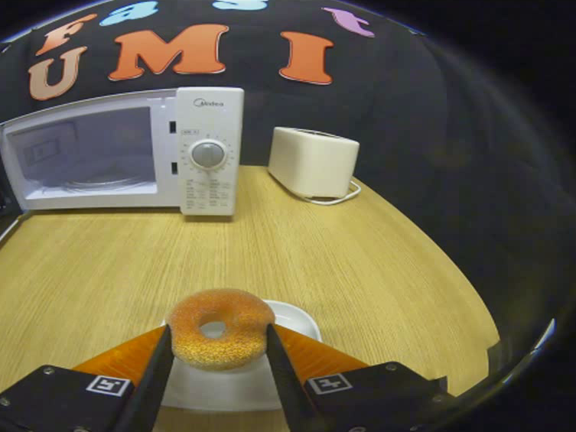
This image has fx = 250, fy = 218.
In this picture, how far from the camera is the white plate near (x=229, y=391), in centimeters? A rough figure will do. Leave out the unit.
13
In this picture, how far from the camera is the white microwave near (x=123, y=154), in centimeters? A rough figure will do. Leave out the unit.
33
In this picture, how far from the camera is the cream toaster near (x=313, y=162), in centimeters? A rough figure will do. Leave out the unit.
44
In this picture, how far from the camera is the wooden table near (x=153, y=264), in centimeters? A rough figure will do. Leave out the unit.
24
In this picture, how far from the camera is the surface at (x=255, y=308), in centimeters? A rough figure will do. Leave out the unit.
15
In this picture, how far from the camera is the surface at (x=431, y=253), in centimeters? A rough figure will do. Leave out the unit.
39
